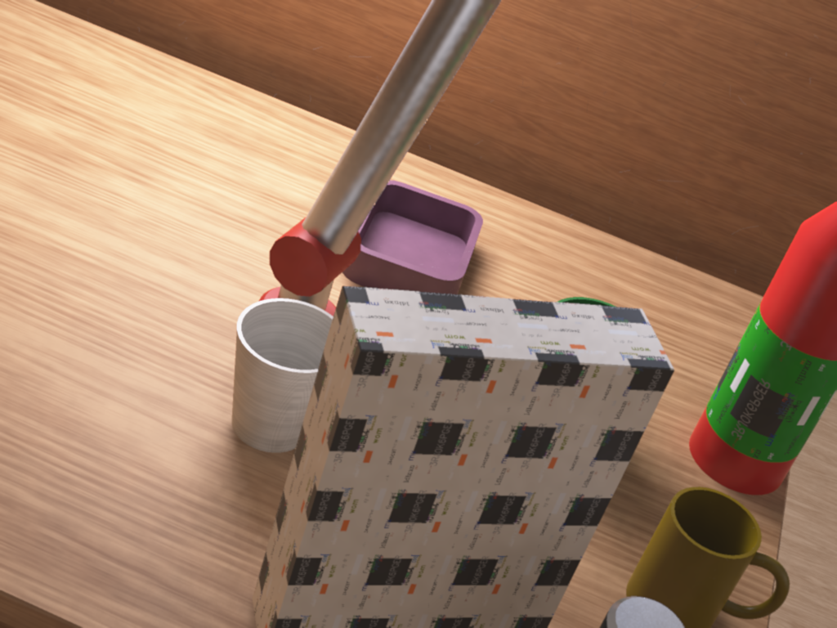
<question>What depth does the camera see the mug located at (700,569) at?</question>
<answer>967 millimeters.</answer>
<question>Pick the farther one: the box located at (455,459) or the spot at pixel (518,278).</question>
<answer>The spot at pixel (518,278).</answer>
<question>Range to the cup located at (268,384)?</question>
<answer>1002 millimeters.</answer>
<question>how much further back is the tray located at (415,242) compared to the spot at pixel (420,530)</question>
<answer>494 millimeters.</answer>
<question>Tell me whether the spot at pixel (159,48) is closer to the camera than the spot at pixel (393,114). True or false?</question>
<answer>False.</answer>
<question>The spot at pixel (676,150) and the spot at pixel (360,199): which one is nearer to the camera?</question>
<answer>The spot at pixel (360,199).</answer>
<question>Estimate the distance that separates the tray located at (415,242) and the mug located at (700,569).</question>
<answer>490 millimeters.</answer>
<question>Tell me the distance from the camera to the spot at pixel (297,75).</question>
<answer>1532 millimeters.</answer>
